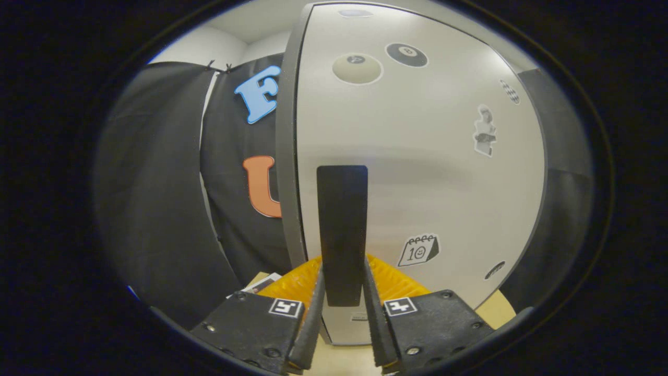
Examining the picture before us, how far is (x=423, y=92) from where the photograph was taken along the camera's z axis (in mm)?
109

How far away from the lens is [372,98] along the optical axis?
0.378 ft

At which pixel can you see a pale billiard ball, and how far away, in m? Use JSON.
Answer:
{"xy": [357, 68], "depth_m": 0.107}

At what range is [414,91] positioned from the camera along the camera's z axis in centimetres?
10.9

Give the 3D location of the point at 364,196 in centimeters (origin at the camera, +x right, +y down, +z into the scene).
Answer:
(1.5, 0.1, 10.6)

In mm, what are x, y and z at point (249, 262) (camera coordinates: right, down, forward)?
(-492, 428, 776)

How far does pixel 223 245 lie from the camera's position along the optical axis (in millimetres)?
791

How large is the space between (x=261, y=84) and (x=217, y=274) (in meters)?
1.26

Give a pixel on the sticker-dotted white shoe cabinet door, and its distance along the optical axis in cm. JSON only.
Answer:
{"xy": [417, 172], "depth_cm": 12.8}

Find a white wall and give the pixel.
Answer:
(209, 47)

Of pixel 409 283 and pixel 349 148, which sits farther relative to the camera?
pixel 349 148

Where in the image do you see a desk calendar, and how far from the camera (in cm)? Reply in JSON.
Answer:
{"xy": [418, 250], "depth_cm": 14.6}

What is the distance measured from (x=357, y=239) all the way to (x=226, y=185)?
862mm

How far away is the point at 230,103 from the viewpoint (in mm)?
673

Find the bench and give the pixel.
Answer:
(341, 360)

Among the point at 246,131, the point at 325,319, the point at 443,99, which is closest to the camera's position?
the point at 443,99

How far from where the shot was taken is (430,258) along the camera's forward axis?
0.15 metres

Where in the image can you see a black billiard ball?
(407, 54)

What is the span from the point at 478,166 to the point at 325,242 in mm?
158

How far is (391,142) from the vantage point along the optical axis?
0.12m

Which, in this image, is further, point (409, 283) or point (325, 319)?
point (325, 319)

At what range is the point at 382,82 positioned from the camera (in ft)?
0.36

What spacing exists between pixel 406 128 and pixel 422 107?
0.094 ft
